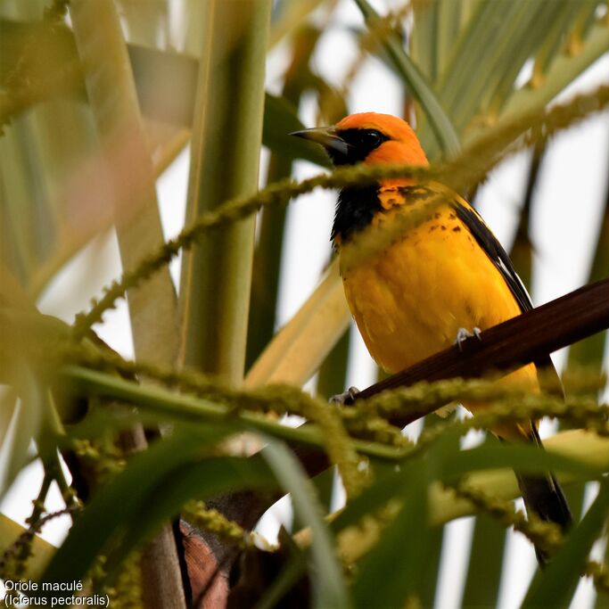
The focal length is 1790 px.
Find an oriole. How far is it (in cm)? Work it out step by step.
Location: (424, 273)
Endpoints: (344, 119), (563, 525)
Span in the image = √((563 − 344)² + (525 − 119)²) = 461 px
True span ≈ 19.0 cm
Depth = focal length × true span ÷ span in the image = 1790 × 19.0 ÷ 461 = 73.8 cm
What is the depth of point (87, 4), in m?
0.578
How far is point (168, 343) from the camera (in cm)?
56.7
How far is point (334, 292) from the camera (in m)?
0.649
